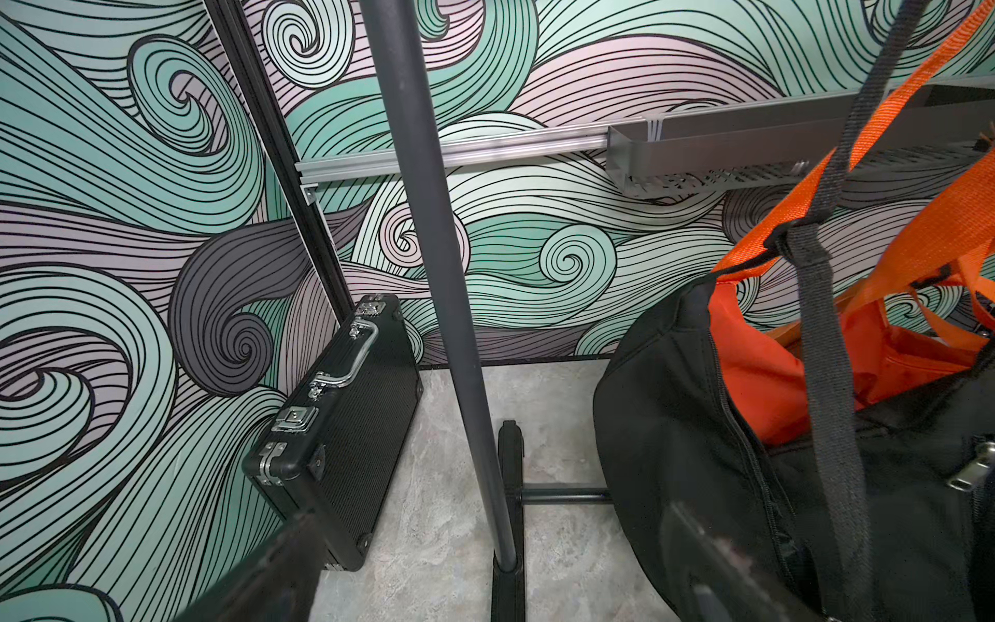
In the photo, the black case at column 319, row 461 is found to the left of the gripper.
The z-distance from the camera to the black case at column 319, row 461 is 13.9 in.
